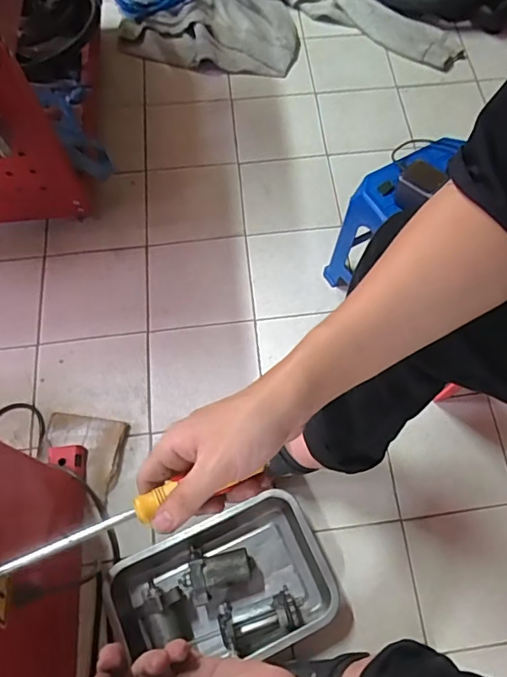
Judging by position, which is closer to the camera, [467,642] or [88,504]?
[467,642]

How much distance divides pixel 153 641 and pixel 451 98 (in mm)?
1354

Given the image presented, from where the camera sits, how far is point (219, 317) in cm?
102.7

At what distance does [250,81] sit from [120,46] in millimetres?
361

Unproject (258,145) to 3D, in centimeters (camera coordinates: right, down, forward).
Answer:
(1.8, -44.1, 124.6)

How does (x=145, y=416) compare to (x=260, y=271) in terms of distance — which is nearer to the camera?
(x=145, y=416)

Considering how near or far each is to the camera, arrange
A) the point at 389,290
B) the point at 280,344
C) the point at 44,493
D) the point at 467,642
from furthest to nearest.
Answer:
the point at 280,344, the point at 44,493, the point at 467,642, the point at 389,290

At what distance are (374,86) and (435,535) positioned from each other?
109.7 centimetres

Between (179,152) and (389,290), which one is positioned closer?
(389,290)

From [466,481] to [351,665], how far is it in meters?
0.356

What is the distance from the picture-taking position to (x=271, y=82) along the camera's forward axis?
1.360m

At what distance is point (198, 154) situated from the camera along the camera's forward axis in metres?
1.244

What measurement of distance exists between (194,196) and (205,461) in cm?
95.2

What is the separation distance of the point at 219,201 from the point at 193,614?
2.691 feet

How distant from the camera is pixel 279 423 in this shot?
12.95 inches

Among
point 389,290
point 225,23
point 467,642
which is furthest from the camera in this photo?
point 225,23

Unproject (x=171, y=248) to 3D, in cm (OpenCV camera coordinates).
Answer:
(-16.2, -18.0, 111.7)

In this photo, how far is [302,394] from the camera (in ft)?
1.110

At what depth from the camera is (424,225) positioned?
14.52 inches

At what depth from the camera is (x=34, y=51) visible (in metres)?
1.220

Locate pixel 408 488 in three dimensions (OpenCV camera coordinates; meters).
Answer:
(0.263, 0.255, 0.837)

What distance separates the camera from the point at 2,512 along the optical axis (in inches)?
34.46

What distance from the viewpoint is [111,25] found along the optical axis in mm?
1504
